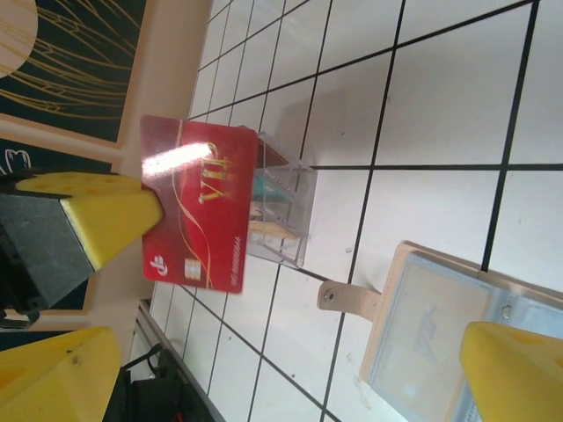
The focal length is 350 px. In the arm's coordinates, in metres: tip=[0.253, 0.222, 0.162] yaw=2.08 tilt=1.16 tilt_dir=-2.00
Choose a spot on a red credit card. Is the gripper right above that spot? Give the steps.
Red credit card: at (198, 164)
Spot straight below the gripper: (528, 340)
Gap right in the picture ≈ -0.057 m
Gap up in the picture ≈ 0.078 m
Picture right, in the arm's axes = (cos(yaw), sin(yaw)) = (cos(2.08), sin(2.08)) = (-0.487, 0.873)
Picture up, in the arm's axes = (-sin(yaw), cos(yaw)) = (-0.873, -0.487)
Move = gap right × picture right + gap up × picture up = -0.057 × (-0.487, 0.873) + 0.078 × (-0.873, -0.487) = (-0.040, -0.088) m
Goal = tip + move = (0.253, 0.222) + (-0.040, -0.088) = (0.213, 0.134) m
Length of the move = √((-0.040)² + (-0.088)²) = 0.097 m
Lined up (within 0.02 m)? 0.097 ≥ 0.02, so no
